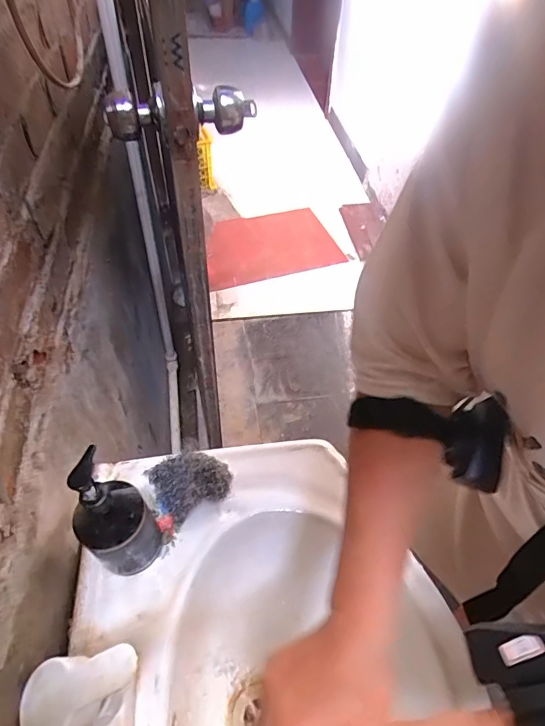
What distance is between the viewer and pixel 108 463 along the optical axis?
1.958 feet

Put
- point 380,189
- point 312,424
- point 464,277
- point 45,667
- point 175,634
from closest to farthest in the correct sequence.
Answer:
point 464,277 < point 45,667 < point 175,634 < point 312,424 < point 380,189

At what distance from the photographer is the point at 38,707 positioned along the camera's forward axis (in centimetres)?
35.4

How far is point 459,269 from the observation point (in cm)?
25.6

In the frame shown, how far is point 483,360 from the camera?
29.4 cm

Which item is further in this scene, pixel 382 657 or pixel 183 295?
pixel 183 295

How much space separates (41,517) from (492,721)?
394mm

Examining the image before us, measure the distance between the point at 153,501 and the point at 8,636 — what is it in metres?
0.226

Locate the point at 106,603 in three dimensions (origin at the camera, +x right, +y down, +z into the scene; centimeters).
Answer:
(-18.4, 26.6, 48.9)

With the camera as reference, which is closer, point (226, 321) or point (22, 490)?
point (22, 490)

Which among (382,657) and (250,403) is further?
(250,403)

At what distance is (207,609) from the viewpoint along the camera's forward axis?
0.507 m

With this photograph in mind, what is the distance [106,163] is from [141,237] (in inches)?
11.15

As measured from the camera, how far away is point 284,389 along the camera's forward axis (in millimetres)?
1580

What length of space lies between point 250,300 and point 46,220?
1.419m

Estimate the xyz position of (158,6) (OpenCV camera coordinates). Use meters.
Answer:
(-0.114, -0.359, 0.444)

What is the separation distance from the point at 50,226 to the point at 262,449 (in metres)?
0.394

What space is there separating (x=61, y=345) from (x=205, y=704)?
456mm

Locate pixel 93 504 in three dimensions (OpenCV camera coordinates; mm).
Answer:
(-164, 129, 405)

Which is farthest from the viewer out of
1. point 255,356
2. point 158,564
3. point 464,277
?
point 255,356

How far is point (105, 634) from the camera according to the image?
0.471m

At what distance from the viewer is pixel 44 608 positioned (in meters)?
0.416

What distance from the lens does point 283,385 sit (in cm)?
158.5
